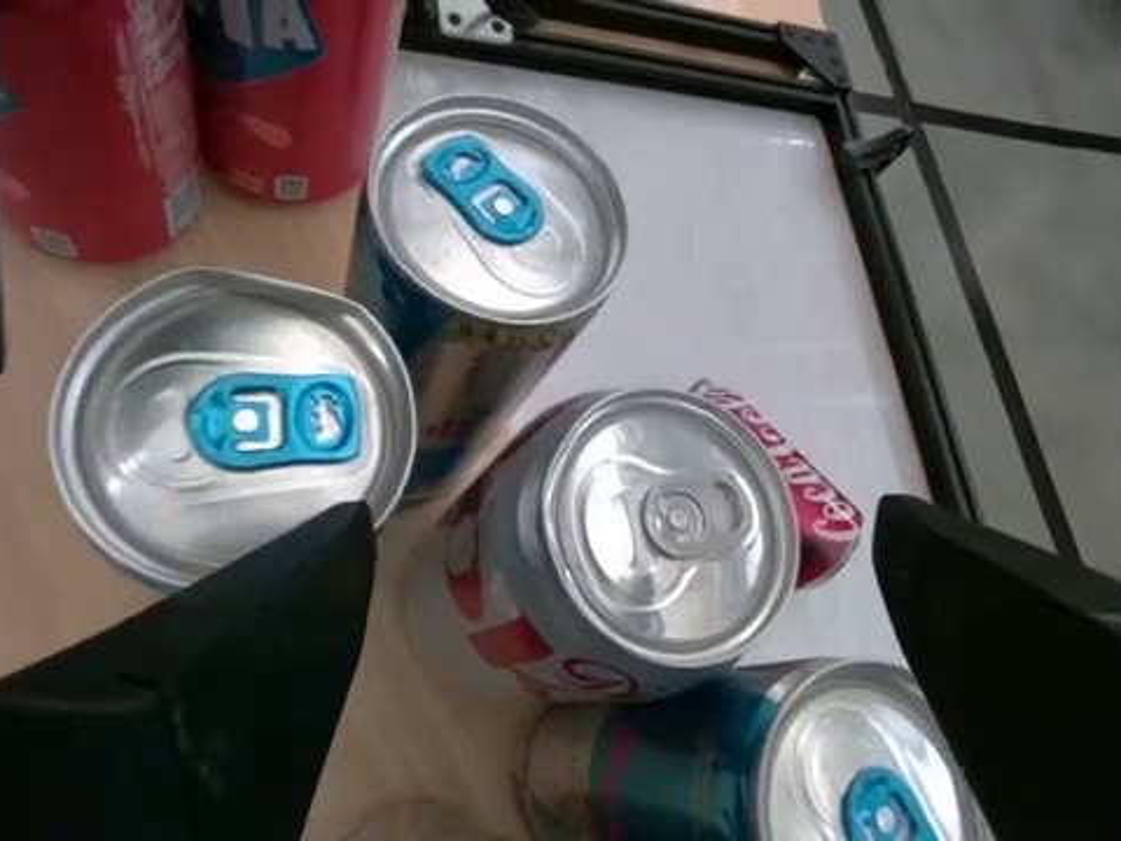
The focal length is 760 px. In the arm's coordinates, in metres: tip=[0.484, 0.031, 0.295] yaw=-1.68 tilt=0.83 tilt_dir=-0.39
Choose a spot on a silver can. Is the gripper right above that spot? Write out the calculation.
Silver can: at (603, 575)
Where the gripper would land: (565, 586)
Gap right in the image ≈ 0.007 m
Gap up in the image ≈ 0.002 m
Image right, in the arm's axes = (cos(yaw), sin(yaw)) = (cos(-1.68), sin(-1.68)) = (-0.109, -0.994)
Image up, in the arm's axes = (-sin(yaw), cos(yaw)) = (0.994, -0.109)
Move = gap right × image right + gap up × image up = 0.007 × (-0.109, -0.994) + 0.002 × (0.994, -0.109) = (0.001, -0.007) m
Goal = tip + move = (0.484, 0.031) + (0.001, -0.007) = (0.485, 0.024) m
Length of the move = √(0.001² + (-0.007)²) = 0.007 m
Lined up (within 0.02 m)? 0.007 < 0.02, so yes
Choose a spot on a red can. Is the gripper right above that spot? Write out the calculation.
Red can: at (94, 143)
Where the gripper would land: (565, 586)
Gap right in the image ≈ -0.113 m
Gap up in the image ≈ 0.116 m
Image right, in the arm's axes = (cos(yaw), sin(yaw)) = (cos(-1.68), sin(-1.68)) = (-0.109, -0.994)
Image up, in the arm's axes = (-sin(yaw), cos(yaw)) = (0.994, -0.109)
Move = gap right × image right + gap up × image up = -0.113 × (-0.109, -0.994) + 0.116 × (0.994, -0.109) = (0.128, 0.100) m
Goal = tip + move = (0.484, 0.031) + (0.128, 0.100) = (0.612, 0.131) m
Length of the move = √(0.128² + 0.100²) = 0.162 m
Lined up (within 0.02 m)? 0.162 ≥ 0.02, so no
